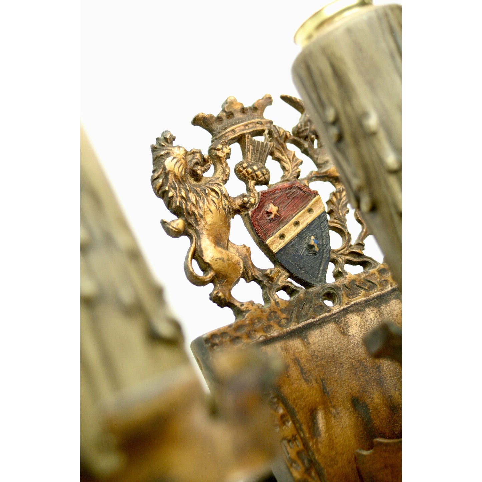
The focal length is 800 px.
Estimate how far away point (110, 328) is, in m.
0.198
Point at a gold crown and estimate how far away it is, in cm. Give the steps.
Pixel: (236, 120)
Edge pixels: (192, 124), (272, 102)
Size in the image = sqrt((272 - 192)^2 + (124 - 102)^2) = 83 px
Physical size: about 3.7 cm
Distance from the camera = focal length * physical size / size in the image = 800 * 3.7 / 83 = 35.7 cm
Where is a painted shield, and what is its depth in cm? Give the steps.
Pixel: (293, 230)
Edge pixels: (273, 186), (317, 283)
Size in the image = sqrt((317 - 273)^2 + (283 - 186)^2) = 107 px
Physical size: about 4.6 cm
Distance from the camera = focal length * physical size / size in the image = 800 * 4.6 / 107 = 34.4 cm
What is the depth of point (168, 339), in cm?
20.2
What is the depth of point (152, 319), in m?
0.201
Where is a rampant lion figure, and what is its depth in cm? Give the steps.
Pixel: (207, 218)
Edge pixels: (165, 130), (251, 308)
Size in the image = sqrt((251 - 165)^2 + (308 - 130)^2) = 198 px
Physical size: about 8.0 cm
Distance from the camera = focal length * physical size / size in the image = 800 * 8.0 / 198 = 32.3 cm
